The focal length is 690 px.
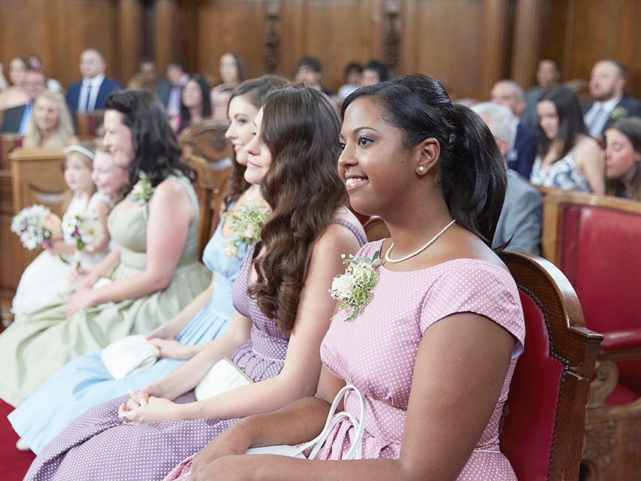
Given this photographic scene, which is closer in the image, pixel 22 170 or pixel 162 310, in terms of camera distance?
pixel 162 310

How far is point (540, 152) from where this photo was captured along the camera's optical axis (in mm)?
4369

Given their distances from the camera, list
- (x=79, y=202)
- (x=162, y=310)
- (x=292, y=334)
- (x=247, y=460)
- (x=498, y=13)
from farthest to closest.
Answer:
(x=498, y=13) > (x=79, y=202) > (x=162, y=310) > (x=292, y=334) > (x=247, y=460)

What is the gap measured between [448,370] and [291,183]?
2.61 feet

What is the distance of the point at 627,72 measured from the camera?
7751 mm

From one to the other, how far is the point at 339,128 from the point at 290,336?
1.86 ft

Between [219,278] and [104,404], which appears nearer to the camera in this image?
[104,404]

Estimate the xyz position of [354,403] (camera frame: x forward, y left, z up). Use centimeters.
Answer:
(139, -7, -33)

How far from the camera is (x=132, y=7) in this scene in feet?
33.0

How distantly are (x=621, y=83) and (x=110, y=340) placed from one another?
6.27 metres

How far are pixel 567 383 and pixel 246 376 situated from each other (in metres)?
0.86

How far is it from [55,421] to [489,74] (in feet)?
26.3

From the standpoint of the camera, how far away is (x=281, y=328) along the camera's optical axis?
1.67 meters

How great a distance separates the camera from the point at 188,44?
10.5 metres

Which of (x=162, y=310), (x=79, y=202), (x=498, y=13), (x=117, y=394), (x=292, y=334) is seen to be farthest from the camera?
(x=498, y=13)

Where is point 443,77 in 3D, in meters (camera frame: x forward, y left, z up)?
(9.58, -1.71, 2.26)

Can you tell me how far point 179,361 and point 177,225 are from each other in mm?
615

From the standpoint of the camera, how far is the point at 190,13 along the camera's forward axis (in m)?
10.4

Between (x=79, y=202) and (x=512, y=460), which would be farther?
(x=79, y=202)

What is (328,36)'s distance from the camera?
9.96 metres

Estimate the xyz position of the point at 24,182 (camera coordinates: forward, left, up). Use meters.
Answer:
(3.83, 1.65, 0.33)

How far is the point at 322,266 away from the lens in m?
1.66

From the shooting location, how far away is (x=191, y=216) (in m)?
2.69
